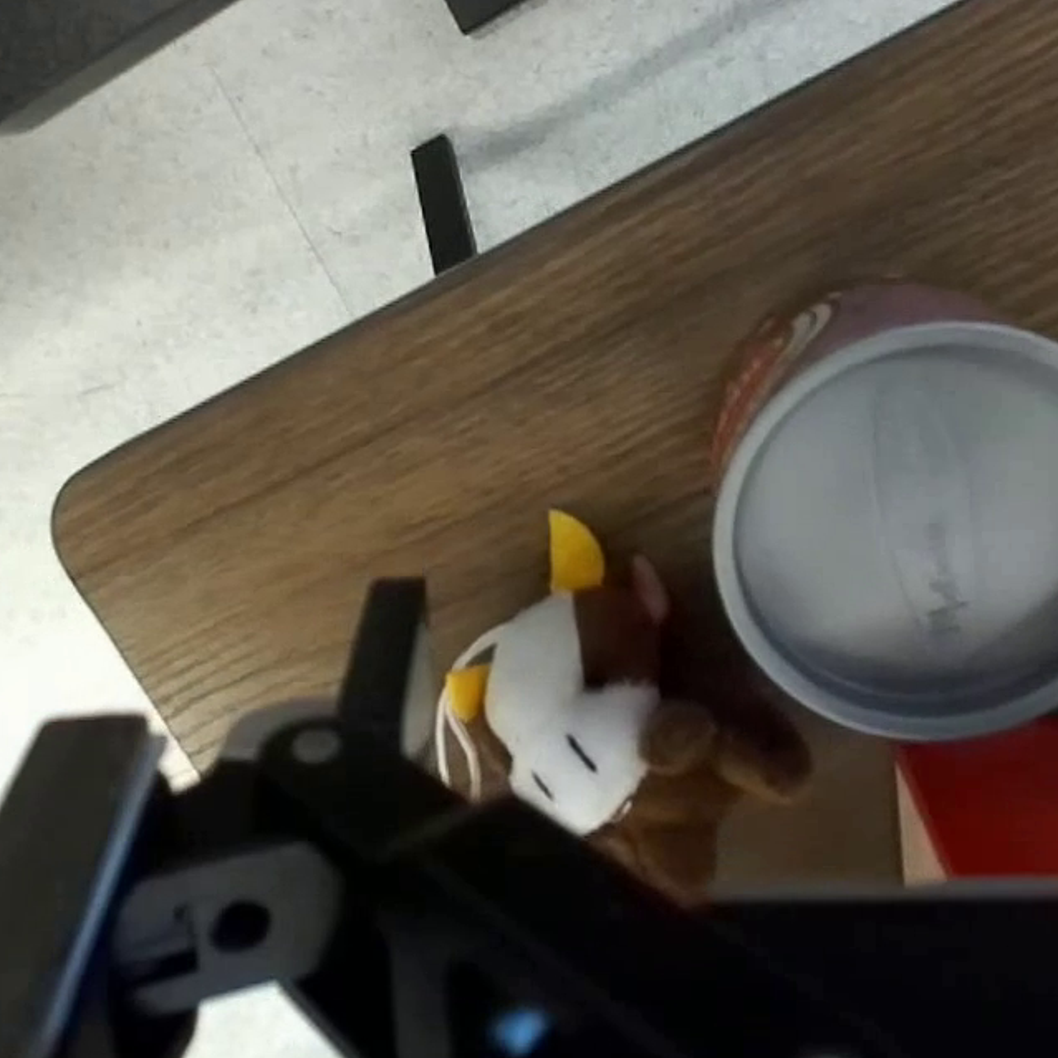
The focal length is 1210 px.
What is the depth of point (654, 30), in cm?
89.9
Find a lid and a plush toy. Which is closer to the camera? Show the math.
Lid: pixel (929, 497), depth: about 17.5 cm
Plush toy: pixel (628, 737), depth: about 23.5 cm
Depths: 17.5 < 23.5
Answer: lid
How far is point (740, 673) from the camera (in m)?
0.26
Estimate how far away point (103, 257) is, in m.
0.99
